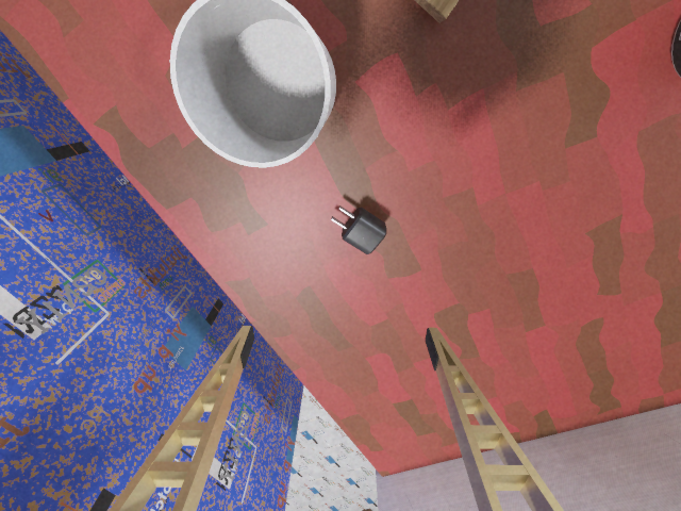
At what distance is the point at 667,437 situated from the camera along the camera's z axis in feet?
1.314

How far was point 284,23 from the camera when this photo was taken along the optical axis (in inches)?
9.01

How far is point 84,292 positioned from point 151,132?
0.278 meters

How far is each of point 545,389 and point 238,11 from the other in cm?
51.1

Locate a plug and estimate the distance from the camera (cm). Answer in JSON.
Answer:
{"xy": [362, 230], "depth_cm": 28.0}

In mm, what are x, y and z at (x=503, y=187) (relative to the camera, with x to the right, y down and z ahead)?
(148, -61, 287)

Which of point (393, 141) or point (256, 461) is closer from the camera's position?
point (393, 141)

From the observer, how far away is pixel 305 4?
0.227 meters

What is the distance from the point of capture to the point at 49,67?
25.0 centimetres

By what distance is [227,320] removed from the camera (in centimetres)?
65.4

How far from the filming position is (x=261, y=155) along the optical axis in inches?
8.49

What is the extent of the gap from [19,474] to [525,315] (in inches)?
20.93

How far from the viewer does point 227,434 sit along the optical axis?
0.535 meters

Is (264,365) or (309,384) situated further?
(264,365)

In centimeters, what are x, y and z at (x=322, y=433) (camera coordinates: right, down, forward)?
(-8.6, 87.4, 155.2)

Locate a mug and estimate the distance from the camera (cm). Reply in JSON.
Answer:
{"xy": [251, 79], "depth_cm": 24.7}

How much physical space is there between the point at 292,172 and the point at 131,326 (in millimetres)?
359

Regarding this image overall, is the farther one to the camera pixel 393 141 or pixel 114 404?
pixel 114 404

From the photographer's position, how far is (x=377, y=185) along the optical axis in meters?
0.289
